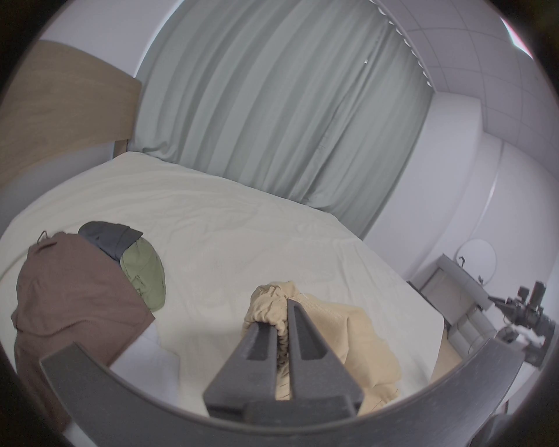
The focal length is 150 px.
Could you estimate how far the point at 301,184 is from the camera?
4.388 feet

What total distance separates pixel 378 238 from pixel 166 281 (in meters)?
2.326

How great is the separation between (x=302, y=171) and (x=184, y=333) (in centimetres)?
132.3

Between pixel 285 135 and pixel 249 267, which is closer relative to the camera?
pixel 249 267

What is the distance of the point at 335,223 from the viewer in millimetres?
1366

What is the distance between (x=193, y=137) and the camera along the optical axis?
86.9 centimetres

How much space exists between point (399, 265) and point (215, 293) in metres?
2.317

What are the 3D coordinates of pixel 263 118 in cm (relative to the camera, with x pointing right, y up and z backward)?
(-11.7, 76.3, -94.8)

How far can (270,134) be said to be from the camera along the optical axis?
3.388 feet

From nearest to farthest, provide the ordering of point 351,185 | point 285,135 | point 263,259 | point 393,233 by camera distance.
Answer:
point 263,259
point 285,135
point 351,185
point 393,233

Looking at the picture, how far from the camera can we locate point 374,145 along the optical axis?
4.341 ft

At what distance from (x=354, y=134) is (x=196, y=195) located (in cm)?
142.3

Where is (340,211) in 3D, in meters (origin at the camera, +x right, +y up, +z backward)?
(0.715, 0.141, -1.687)

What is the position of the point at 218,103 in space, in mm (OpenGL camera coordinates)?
(-419, 826, -816)

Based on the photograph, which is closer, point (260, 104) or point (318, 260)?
point (318, 260)

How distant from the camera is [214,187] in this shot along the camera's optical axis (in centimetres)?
81.5

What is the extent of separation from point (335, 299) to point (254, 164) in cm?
106.2

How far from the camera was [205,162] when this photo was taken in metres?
0.991

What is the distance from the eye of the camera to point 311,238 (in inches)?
30.55

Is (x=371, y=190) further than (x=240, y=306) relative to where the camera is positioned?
Yes

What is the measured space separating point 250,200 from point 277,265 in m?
0.545

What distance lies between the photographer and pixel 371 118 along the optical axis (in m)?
1.154

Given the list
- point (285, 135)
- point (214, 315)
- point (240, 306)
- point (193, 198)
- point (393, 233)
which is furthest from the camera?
point (393, 233)
